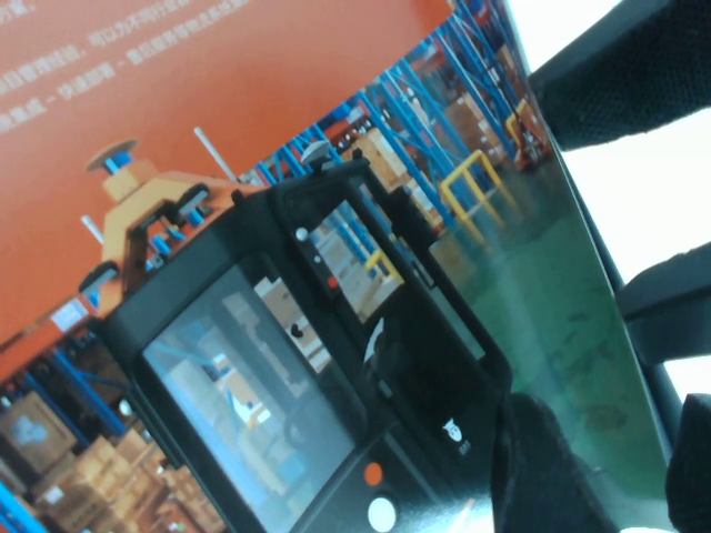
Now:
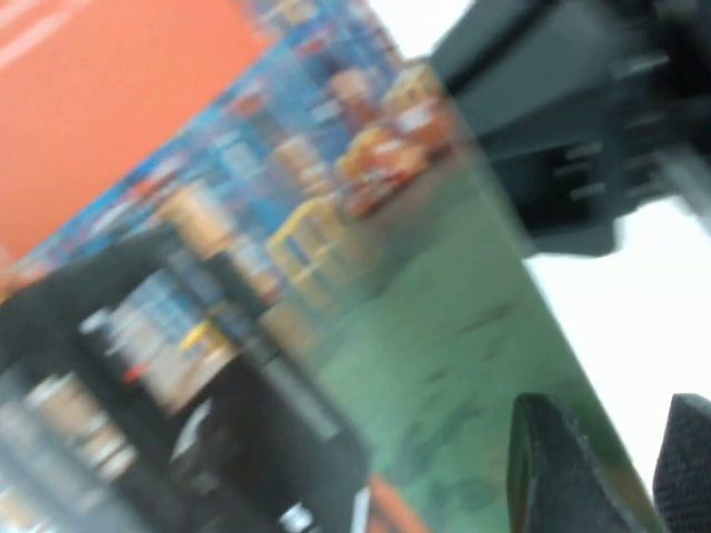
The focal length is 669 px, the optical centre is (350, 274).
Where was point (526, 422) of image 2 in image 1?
on the gripper
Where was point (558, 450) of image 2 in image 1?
on the gripper
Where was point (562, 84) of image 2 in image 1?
out of view
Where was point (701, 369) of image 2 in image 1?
out of view
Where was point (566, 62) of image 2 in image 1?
out of view
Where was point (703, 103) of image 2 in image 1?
out of view
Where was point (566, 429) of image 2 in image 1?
on the gripper
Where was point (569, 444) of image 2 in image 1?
on the gripper
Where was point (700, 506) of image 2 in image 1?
on the gripper
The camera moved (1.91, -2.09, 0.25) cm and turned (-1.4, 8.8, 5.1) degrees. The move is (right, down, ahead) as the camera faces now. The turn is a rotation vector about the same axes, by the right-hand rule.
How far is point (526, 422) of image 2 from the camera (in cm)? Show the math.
In image 1: it moves with the camera, so can't triangulate
Depth by eye ≈ 9.9 cm
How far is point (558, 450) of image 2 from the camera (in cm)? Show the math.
In image 1: it moves with the camera, so can't triangulate
Depth by eye ≈ 9.0 cm
